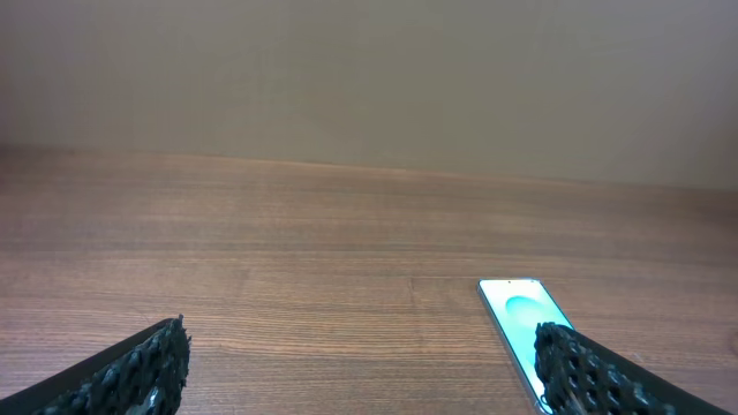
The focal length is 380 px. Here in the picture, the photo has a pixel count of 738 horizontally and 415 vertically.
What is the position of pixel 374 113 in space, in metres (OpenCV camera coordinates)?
(0.007, -0.150, 0.589)

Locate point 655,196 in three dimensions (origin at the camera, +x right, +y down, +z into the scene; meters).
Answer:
(0.497, -0.021, 0.643)

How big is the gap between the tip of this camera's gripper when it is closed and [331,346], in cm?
22.7

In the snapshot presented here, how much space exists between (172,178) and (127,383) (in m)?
0.525

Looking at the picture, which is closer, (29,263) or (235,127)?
(29,263)

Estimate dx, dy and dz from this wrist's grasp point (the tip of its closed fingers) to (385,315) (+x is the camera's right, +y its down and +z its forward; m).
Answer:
(0.016, 0.064, 0.247)

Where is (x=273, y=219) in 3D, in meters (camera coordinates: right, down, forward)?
(-0.119, 0.014, 0.463)

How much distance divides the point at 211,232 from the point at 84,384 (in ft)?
1.279

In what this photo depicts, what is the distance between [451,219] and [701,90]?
1.588 ft

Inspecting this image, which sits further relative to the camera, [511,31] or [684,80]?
[684,80]

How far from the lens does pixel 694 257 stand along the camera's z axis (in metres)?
0.478

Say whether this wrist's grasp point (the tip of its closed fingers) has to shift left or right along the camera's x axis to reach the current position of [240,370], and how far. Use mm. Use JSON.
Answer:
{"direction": "left", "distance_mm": 96}

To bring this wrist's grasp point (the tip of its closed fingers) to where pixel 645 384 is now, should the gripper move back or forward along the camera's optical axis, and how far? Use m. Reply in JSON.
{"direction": "back", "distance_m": 0.031}

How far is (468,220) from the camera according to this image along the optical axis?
505 millimetres

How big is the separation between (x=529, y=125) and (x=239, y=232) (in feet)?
1.581

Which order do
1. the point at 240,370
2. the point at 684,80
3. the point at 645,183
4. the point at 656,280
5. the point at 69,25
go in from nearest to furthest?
the point at 240,370 → the point at 656,280 → the point at 69,25 → the point at 684,80 → the point at 645,183

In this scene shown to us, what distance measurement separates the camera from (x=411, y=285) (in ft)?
1.249

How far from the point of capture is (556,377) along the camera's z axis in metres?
0.090

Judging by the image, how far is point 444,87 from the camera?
1.884ft

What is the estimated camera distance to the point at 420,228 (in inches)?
18.74

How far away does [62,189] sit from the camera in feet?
1.572

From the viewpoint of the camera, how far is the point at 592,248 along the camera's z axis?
0.474 metres

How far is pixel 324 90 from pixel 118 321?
403mm

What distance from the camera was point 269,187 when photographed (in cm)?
53.5

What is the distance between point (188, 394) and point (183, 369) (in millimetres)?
202

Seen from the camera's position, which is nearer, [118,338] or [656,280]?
[118,338]

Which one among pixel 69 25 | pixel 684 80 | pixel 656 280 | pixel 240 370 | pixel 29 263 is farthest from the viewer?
pixel 684 80
